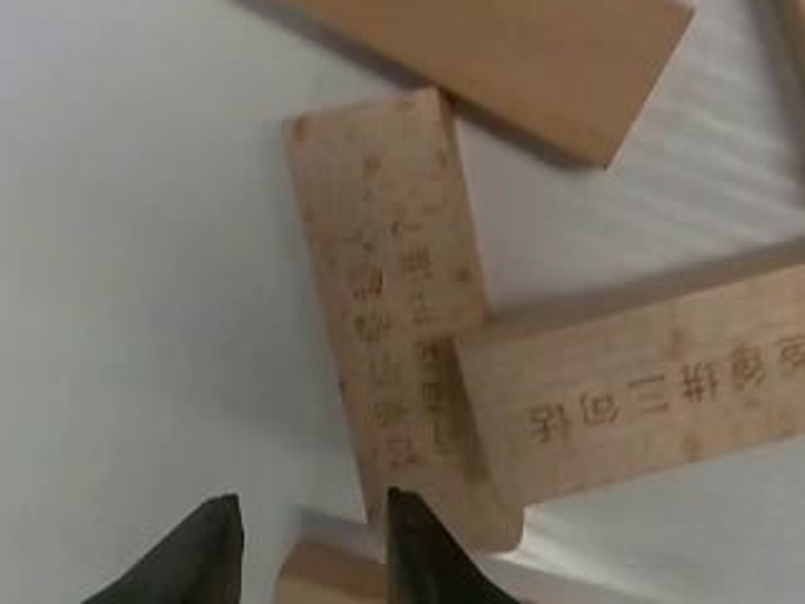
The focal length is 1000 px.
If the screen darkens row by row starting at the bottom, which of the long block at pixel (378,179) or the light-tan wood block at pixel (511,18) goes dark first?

the long block

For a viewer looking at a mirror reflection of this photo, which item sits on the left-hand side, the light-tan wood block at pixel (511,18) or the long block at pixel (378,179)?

the light-tan wood block

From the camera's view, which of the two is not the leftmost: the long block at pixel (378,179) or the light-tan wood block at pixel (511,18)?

the light-tan wood block

